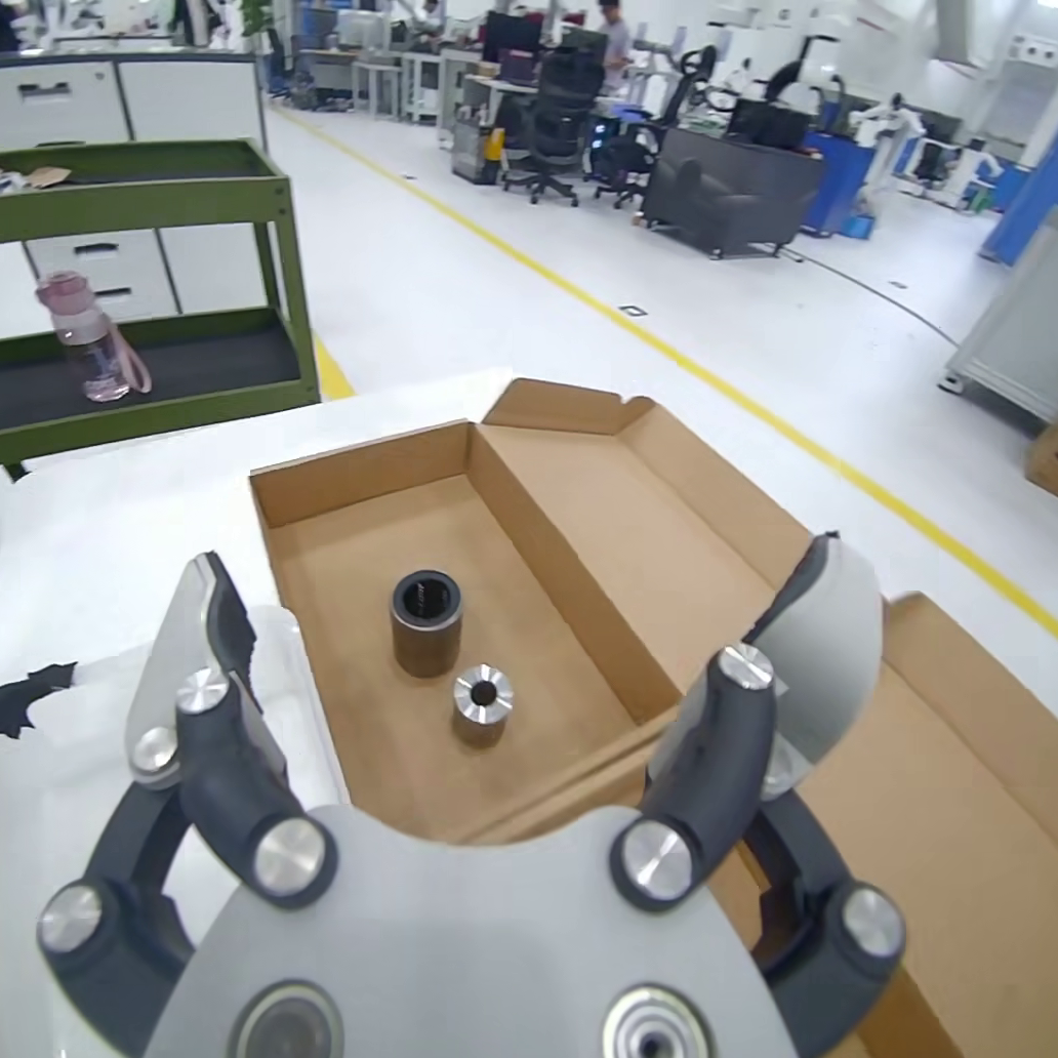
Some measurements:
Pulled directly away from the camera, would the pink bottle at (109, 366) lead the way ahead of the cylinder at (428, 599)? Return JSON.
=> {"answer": "yes"}
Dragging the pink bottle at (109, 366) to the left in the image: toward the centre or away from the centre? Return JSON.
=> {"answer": "away from the centre"}
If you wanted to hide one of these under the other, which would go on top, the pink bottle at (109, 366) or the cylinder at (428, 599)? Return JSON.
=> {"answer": "the pink bottle"}
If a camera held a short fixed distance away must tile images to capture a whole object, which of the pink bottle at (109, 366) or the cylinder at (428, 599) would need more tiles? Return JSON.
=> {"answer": "the pink bottle"}
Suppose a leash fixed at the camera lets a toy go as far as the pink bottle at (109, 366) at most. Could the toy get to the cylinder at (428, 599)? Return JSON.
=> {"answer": "yes"}
